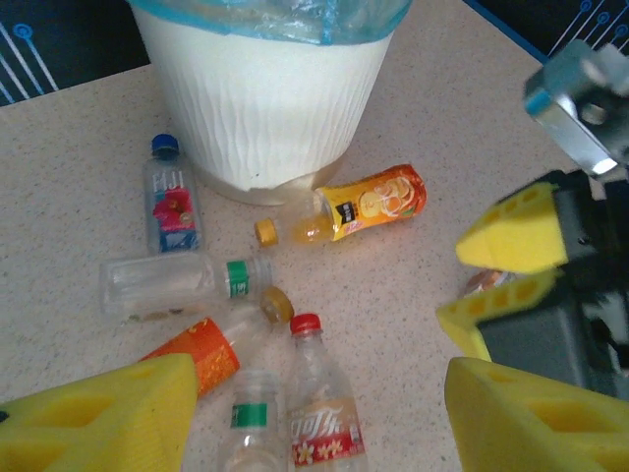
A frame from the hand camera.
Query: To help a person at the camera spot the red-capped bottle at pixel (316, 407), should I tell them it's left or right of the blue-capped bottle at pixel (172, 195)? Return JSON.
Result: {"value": "right"}
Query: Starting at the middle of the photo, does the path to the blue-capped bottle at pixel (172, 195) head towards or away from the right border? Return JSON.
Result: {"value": "away from"}
